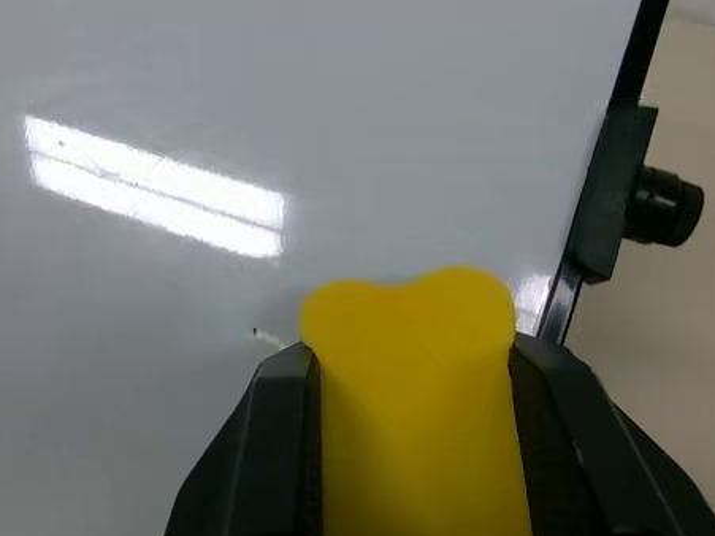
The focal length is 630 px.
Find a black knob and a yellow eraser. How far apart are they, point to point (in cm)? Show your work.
Black knob: pixel (665, 206), depth ~ 12.0 cm
Yellow eraser: pixel (417, 447), depth ~ 8.9 cm
Offset across the image ~ 6.5 cm
Depth offset = 12.0 - 8.9 = 3.1 cm
Total distance = sqrt(offset across the image**2 + depth offset**2) = sqrt(6.5**2 + 3.1**2) = 7.2 cm
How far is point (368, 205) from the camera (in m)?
0.119
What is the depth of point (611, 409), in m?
0.074
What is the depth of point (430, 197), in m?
0.119
